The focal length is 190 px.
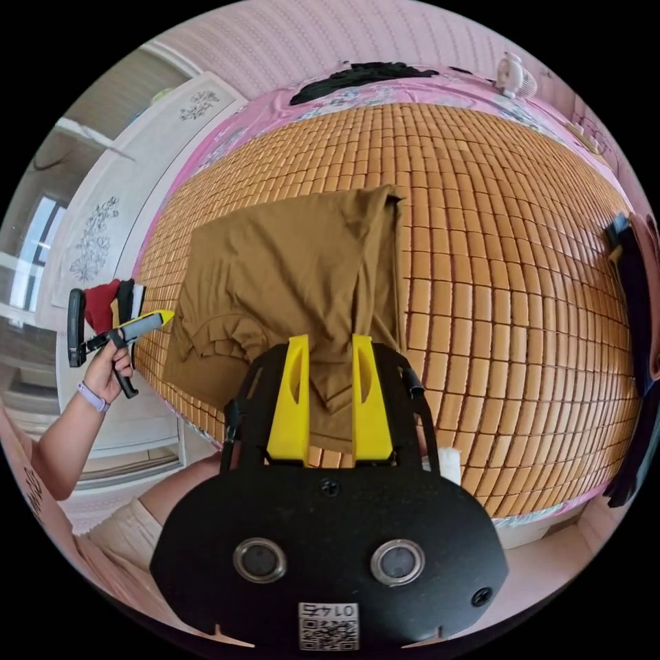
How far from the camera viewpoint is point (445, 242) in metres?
0.176

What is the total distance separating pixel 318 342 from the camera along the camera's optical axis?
7.91 inches

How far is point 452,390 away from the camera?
0.157m

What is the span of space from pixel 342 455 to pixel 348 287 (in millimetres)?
179

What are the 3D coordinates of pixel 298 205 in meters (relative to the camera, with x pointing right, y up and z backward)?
(-0.049, 0.195, -0.244)

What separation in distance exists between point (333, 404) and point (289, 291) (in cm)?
13.6

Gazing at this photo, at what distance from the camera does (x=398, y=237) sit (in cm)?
19.1

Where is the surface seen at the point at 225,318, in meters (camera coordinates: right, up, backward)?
(-0.155, 0.028, -0.254)

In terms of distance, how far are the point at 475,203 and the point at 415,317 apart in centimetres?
17.8

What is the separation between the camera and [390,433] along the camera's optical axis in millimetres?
63

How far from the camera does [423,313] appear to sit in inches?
6.95

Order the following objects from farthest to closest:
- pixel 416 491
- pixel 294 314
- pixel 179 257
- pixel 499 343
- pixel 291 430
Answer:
pixel 179 257
pixel 294 314
pixel 499 343
pixel 291 430
pixel 416 491

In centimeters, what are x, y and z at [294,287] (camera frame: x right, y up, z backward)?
(-4.4, 6.0, -22.0)

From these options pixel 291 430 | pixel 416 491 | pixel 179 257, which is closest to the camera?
pixel 416 491

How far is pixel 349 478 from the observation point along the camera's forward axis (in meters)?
0.046

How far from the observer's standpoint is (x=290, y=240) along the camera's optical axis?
23.5 cm

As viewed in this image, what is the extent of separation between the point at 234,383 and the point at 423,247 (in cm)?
28.9

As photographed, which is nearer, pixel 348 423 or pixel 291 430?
pixel 291 430

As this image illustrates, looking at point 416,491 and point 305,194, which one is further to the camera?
point 305,194

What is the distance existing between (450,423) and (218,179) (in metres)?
0.724

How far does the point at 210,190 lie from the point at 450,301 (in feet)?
2.070

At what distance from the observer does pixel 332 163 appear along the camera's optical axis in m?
0.244

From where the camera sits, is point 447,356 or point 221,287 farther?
point 221,287
